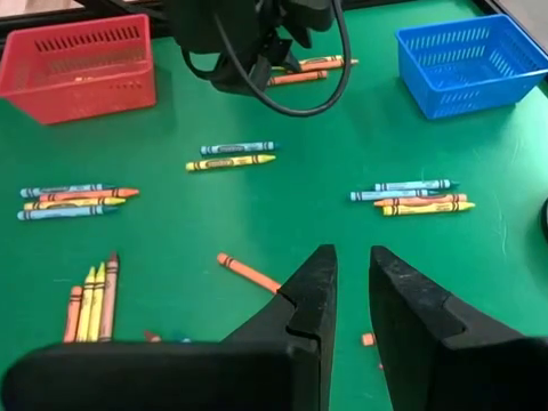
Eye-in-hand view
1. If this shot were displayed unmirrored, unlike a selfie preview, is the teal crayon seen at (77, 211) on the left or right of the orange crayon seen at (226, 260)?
Left
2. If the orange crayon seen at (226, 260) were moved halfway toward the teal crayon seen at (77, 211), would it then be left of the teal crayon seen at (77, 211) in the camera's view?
No
